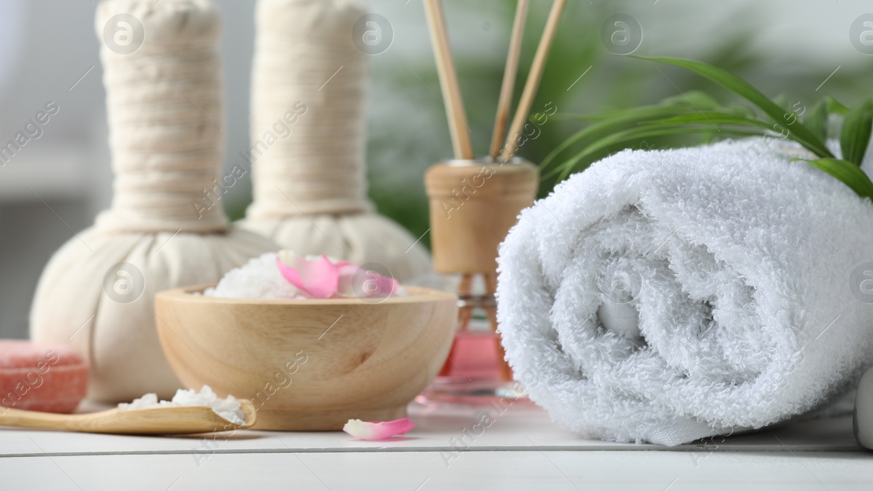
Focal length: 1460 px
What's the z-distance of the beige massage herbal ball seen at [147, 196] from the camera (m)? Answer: 0.60 m
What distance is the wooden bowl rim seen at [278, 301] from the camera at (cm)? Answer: 52 cm
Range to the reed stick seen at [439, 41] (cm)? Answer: 61 cm
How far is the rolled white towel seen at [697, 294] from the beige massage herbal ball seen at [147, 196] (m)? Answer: 0.24 m
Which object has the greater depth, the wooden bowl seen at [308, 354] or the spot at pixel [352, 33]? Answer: the spot at pixel [352, 33]
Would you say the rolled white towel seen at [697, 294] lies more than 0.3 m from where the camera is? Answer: yes
